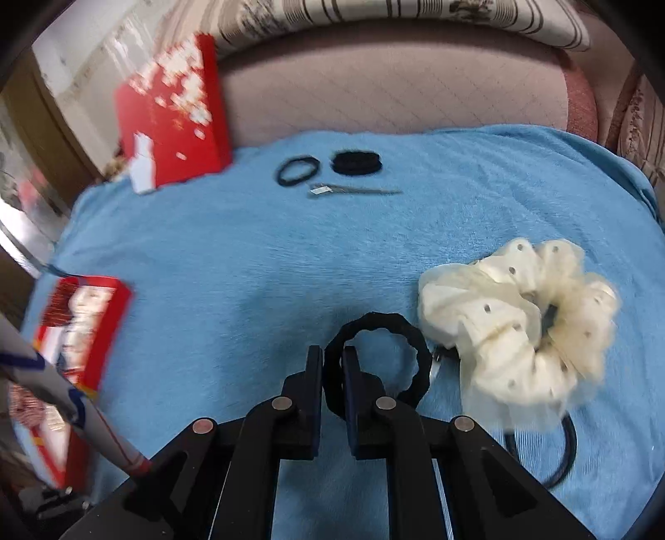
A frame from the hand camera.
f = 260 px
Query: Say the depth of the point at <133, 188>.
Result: 39.2 centimetres
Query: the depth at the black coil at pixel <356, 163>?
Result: 23.5 centimetres
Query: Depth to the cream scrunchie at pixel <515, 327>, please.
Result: 9.4 centimetres
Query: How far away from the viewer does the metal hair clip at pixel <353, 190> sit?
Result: 22.0 centimetres
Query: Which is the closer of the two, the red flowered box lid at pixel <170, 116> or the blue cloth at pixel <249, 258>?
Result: the blue cloth
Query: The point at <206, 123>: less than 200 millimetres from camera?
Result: nope
